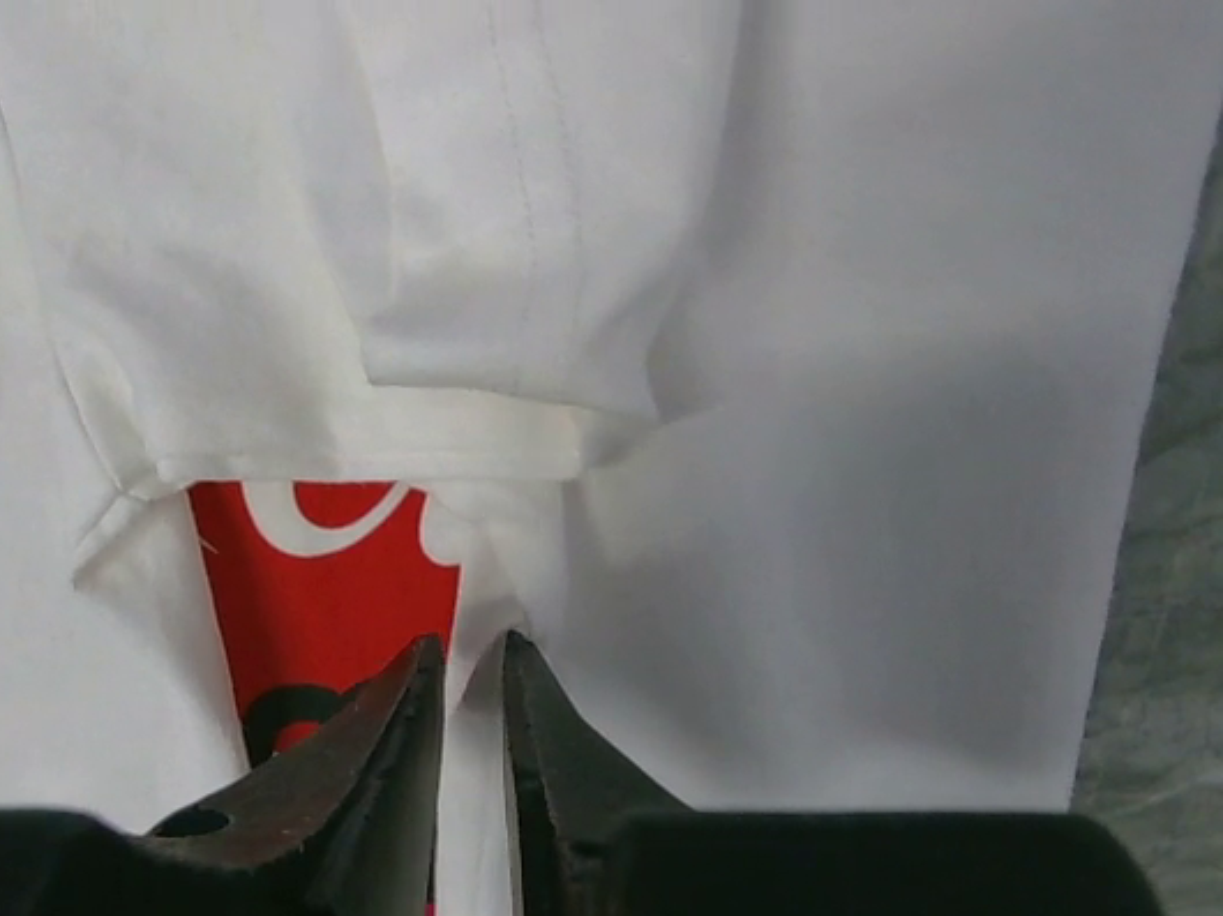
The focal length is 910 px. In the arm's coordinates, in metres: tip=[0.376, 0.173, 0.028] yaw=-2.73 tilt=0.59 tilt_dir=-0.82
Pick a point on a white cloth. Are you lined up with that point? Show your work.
White cloth: pixel (86, 259)
Going straight down, the gripper lands at: (487, 636)
Gap right in the image ~ -0.063 m
Gap up in the image ~ 0.063 m
Image right, in the arm's axes = (cos(yaw), sin(yaw)) = (cos(-2.73), sin(-2.73)) = (-0.916, -0.400)
Image up, in the arm's axes = (-sin(yaw), cos(yaw)) = (0.400, -0.916)
Move = gap right * image right + gap up * image up = -0.063 * (-0.916, -0.400) + 0.063 * (0.400, -0.916) = (0.083, -0.033) m
Goal = tip + move = (0.376, 0.173) + (0.083, -0.033) = (0.459, 0.140) m
Distance to move = sqrt(0.083**2 + (-0.033)**2) = 0.089 m
Lined up (within 0.02 m)? 0.089 >= 0.02, so no
